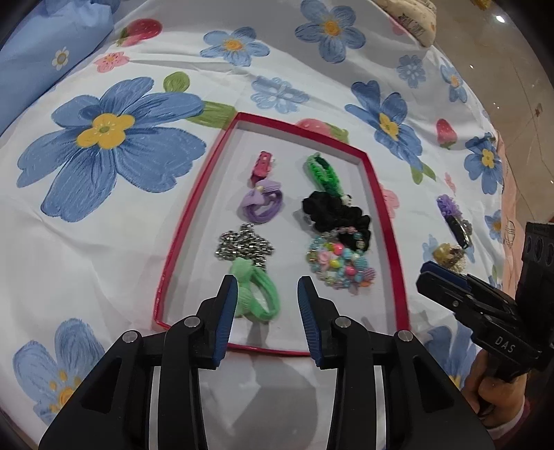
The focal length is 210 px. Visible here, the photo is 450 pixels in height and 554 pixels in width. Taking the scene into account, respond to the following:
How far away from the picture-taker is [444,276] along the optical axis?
0.139m

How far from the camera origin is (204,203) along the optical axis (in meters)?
0.196

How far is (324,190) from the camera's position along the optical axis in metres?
0.254

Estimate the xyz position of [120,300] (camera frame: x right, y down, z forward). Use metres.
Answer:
(-0.109, 0.055, 0.125)

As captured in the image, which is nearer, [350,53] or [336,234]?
[336,234]

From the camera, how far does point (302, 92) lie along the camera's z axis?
1.186ft

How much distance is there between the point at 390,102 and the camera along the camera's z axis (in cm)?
44.7

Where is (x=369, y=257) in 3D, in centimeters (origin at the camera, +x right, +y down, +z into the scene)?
(11.6, 3.4, 22.2)

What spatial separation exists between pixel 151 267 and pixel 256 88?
0.361 m

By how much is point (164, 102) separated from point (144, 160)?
0.125m

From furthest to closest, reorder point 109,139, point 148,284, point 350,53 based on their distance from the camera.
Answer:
point 350,53 > point 109,139 > point 148,284

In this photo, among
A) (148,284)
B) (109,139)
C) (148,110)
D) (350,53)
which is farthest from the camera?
(350,53)

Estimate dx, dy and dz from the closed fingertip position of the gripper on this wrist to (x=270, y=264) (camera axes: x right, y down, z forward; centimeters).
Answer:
(0.3, -0.1, 5.7)

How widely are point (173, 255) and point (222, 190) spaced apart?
0.095m

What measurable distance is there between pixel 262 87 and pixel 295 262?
337 mm

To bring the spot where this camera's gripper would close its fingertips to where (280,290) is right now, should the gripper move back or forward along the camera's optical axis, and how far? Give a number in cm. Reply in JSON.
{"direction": "forward", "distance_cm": 4.6}

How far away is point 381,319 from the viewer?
0.180 meters

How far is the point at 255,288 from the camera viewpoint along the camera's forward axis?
170 millimetres

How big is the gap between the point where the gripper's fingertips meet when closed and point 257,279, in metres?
0.041

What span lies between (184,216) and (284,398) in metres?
0.157

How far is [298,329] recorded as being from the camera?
0.161 metres

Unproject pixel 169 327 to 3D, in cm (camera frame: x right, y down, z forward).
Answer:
(-6.3, 6.4, 11.6)

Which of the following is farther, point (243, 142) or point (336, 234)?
point (243, 142)

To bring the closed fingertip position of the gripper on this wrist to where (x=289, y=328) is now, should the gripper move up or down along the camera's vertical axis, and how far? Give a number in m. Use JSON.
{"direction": "down", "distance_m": 0.047}

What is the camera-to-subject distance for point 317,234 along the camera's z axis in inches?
8.71

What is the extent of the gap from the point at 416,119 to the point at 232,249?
2.180 feet

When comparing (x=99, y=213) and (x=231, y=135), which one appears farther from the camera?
(x=231, y=135)
